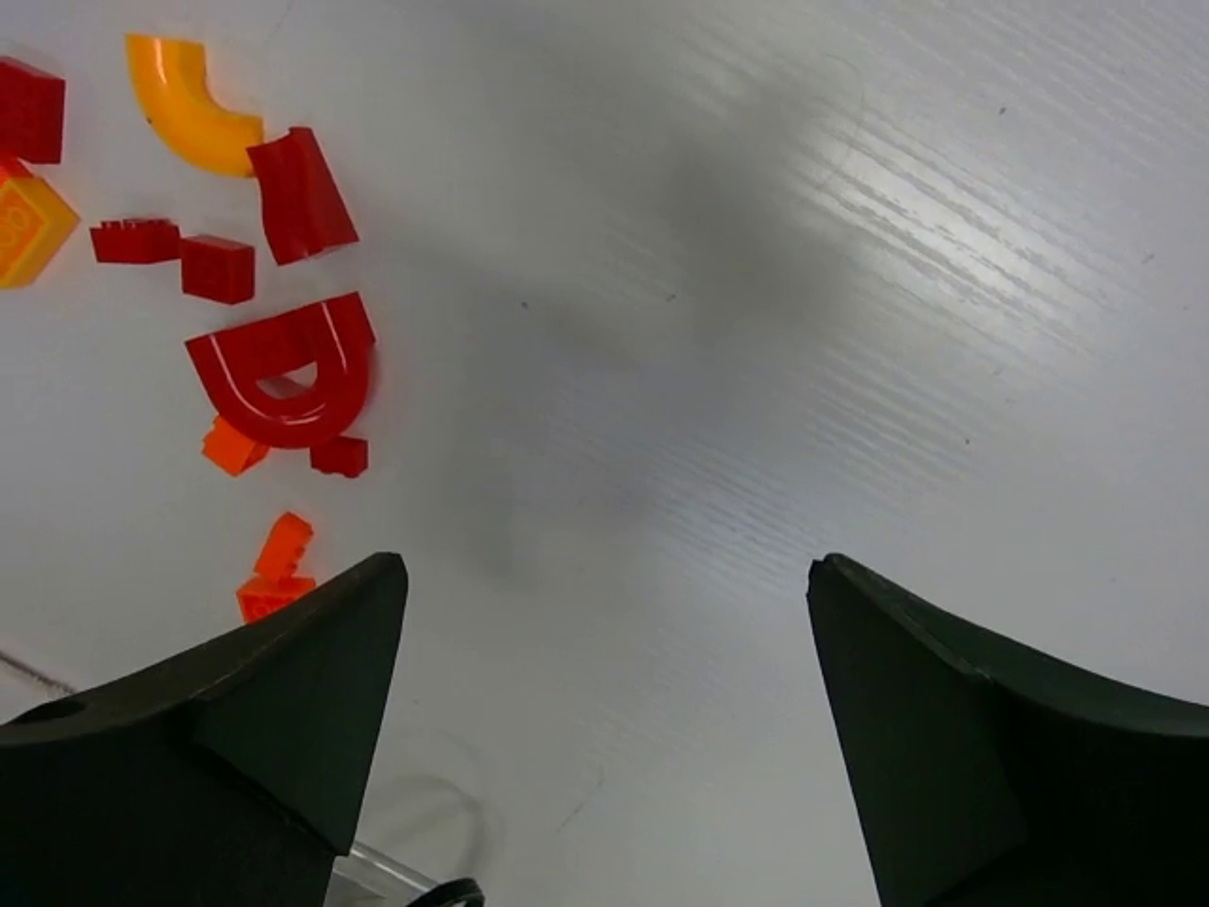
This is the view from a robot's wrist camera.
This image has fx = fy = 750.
Q1. How wide is the red curved lego at column 325, row 335, for grasping purposes?
Options: 2.4 centimetres | 4.8 centimetres
A1. 4.8 centimetres

Q2. In this image, is the glossy red curved plastic brick at column 305, row 212 narrower than 3 centimetres?
Options: No | Yes
A2. Yes

Q3. Which is closer to the camera if you compare the orange curved plastic brick at column 291, row 533 and the glossy red curved plastic brick at column 305, row 212?
Options: the glossy red curved plastic brick | the orange curved plastic brick
A3. the glossy red curved plastic brick

Q4. longest dimension the glossy red curved plastic brick at column 305, row 212
Options: 3.2 centimetres | 1.7 centimetres | 5.9 centimetres
A4. 3.2 centimetres

